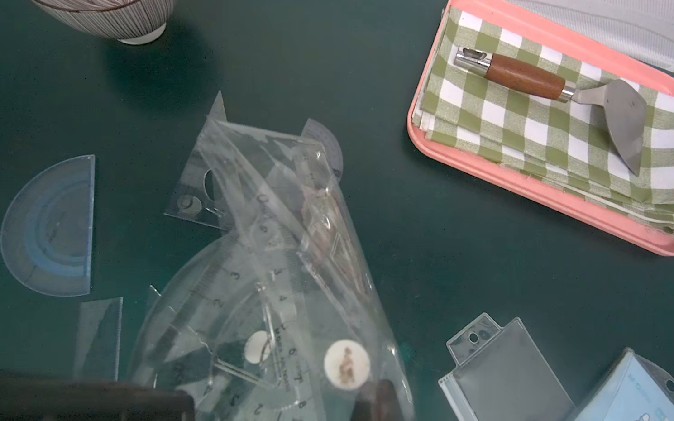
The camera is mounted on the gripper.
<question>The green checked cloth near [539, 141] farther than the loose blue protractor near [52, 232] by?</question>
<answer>Close to 4.2 centimeters.</answer>
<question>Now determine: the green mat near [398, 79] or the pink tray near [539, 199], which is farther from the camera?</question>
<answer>The green mat, by depth.</answer>
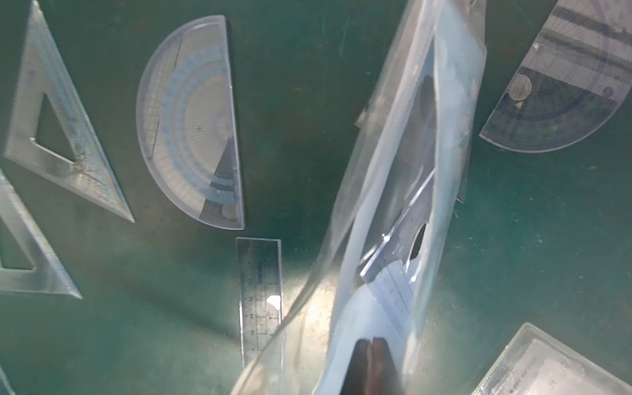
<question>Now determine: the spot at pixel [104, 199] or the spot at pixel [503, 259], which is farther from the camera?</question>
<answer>The spot at pixel [104, 199], by depth.</answer>
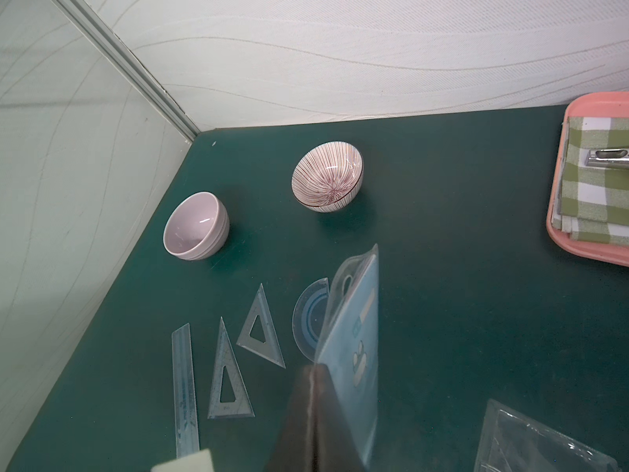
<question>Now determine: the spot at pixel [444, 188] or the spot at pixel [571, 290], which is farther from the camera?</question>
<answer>The spot at pixel [444, 188], by depth.</answer>
